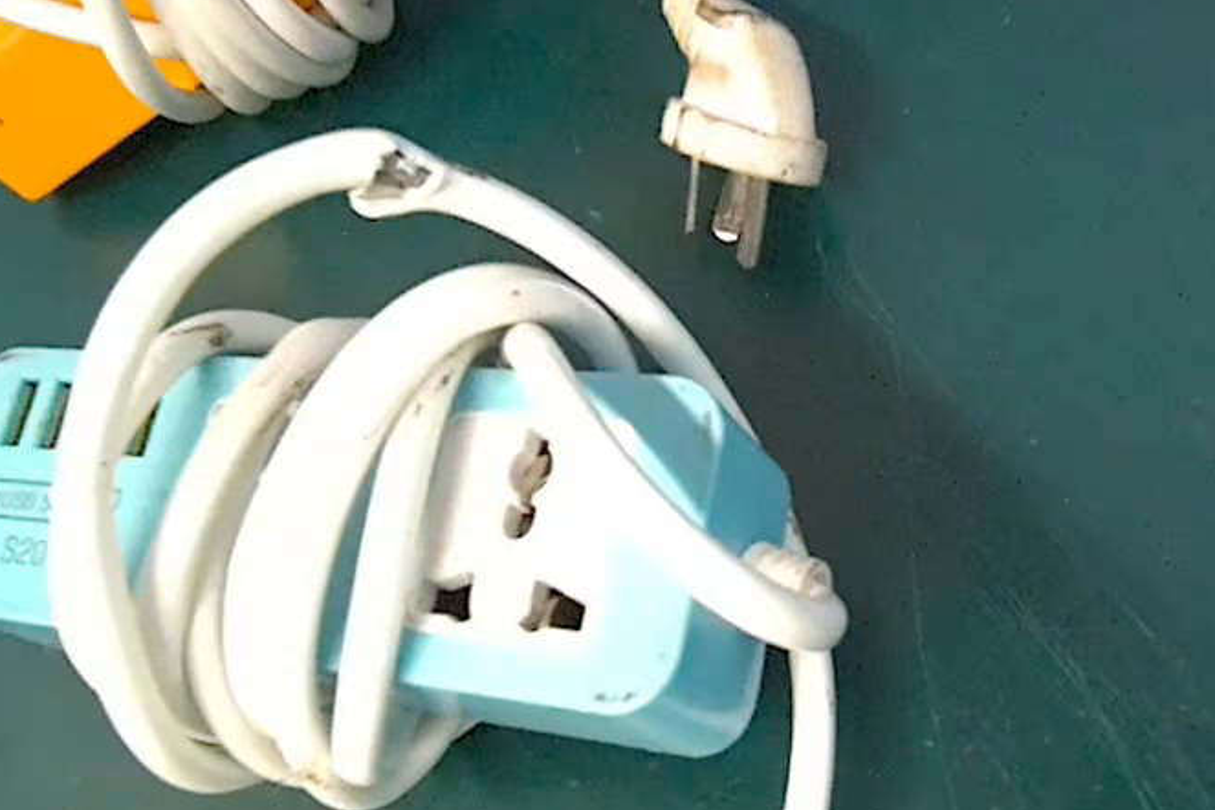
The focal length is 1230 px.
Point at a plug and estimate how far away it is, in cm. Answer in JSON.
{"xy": [744, 107], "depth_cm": 25.3}
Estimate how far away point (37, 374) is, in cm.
24.4
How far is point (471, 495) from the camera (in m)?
0.195
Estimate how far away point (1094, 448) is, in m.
0.240
